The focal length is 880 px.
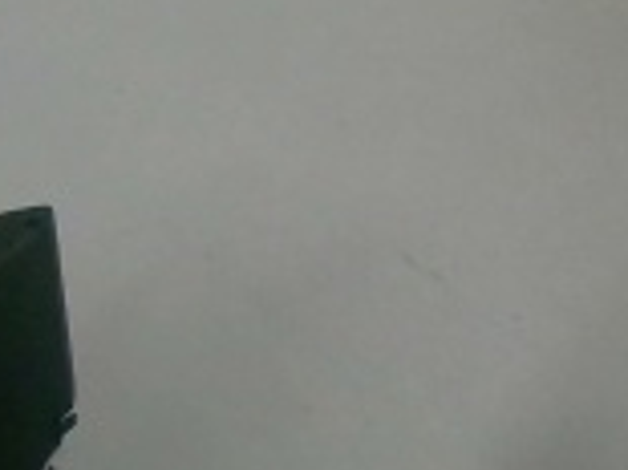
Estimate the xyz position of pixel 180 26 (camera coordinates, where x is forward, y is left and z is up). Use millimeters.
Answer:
(237, 35, 56)

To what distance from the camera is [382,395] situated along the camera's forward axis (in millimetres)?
173

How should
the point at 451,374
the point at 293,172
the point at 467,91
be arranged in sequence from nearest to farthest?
1. the point at 451,374
2. the point at 293,172
3. the point at 467,91

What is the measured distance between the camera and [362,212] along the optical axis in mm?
202

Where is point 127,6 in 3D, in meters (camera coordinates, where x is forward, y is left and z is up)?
(0.239, 0.049, 0.062)

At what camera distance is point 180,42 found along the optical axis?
0.763 ft

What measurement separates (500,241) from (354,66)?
6.6 centimetres

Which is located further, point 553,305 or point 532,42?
point 532,42

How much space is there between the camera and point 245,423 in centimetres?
16.6

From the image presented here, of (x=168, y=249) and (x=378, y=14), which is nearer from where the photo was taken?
(x=168, y=249)

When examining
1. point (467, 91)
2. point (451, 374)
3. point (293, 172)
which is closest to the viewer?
point (451, 374)

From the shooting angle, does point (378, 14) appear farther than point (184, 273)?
Yes

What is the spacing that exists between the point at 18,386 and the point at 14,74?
0.15 metres

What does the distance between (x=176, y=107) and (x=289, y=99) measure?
2.8 cm

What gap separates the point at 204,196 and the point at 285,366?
4.6 centimetres

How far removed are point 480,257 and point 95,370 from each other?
0.09 meters

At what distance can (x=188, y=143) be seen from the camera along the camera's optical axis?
210mm

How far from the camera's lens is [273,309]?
18.3cm

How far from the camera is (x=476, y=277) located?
194mm

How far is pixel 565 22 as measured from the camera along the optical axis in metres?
0.26

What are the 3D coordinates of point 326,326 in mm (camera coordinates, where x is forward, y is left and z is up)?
(182, -3, -18)

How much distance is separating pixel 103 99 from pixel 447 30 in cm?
9.9

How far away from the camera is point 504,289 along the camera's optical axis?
193 mm
